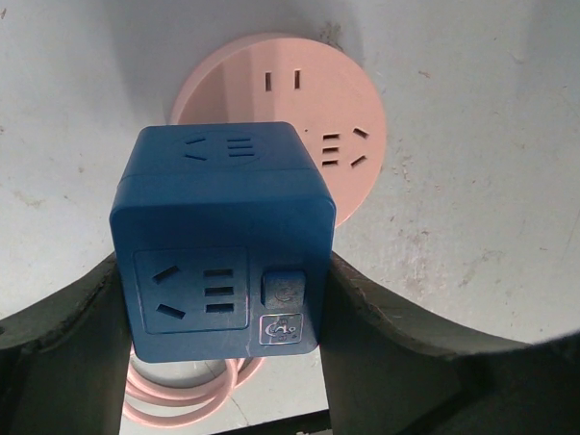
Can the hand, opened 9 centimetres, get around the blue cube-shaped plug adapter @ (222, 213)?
yes

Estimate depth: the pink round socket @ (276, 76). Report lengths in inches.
6.8 inches

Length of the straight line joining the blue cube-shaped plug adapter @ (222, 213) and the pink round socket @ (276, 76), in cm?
9.1 centimetres

